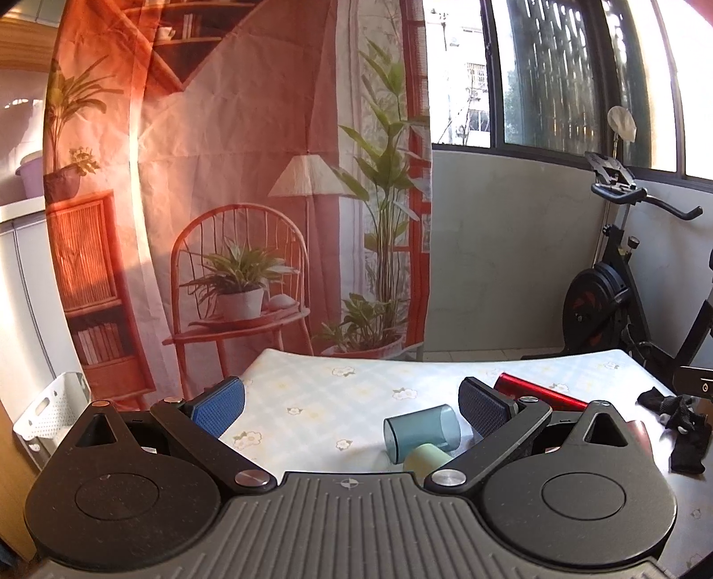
the spot at pixel (514, 446) observed depth (inches)	2.7
distance camera to the pale green cup at pixel (424, 459) (inches)	14.2
measured distance the floral cloth at pixel (339, 392) to the pale green cup at pixel (424, 459) (inches)	9.9
the floral cloth at pixel (339, 392) observed depth (inches)	23.1
depth margin the spot at pixel (361, 228) over the spot at pixel (260, 415) (inches)	21.7
the spot at pixel (225, 189) depth estimate (inches)	32.1
Euclidean the printed orange backdrop at pixel (232, 178)–the spot at pixel (276, 454) (inches)	27.6
more distant of the spot at pixel (598, 122) / the printed orange backdrop at pixel (232, 178)	spot at pixel (598, 122)
